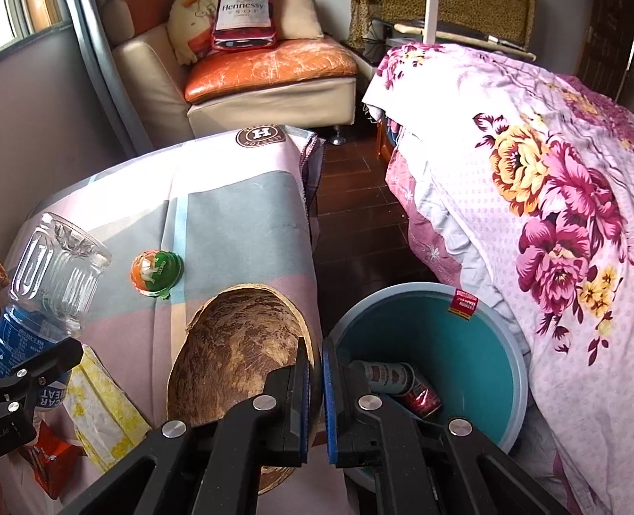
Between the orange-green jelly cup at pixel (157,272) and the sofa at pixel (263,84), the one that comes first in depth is the orange-green jelly cup.
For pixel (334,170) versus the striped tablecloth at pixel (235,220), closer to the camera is the striped tablecloth at pixel (235,220).
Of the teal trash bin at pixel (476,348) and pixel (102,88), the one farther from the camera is pixel (102,88).
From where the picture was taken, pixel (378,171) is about 43.2 inches away.
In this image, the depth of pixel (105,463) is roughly 5.9 inches.
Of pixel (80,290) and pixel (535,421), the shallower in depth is pixel (80,290).
